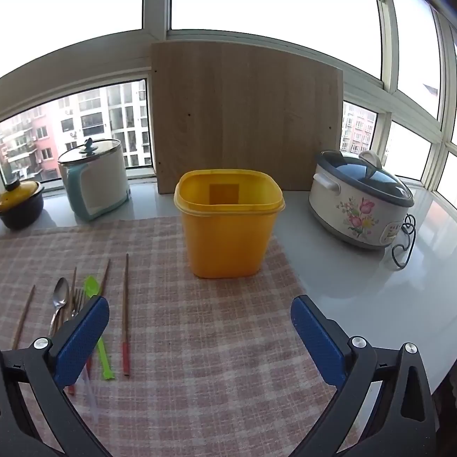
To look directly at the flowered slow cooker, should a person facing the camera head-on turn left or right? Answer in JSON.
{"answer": "left"}
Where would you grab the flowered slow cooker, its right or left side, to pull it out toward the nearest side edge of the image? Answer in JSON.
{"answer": "right"}
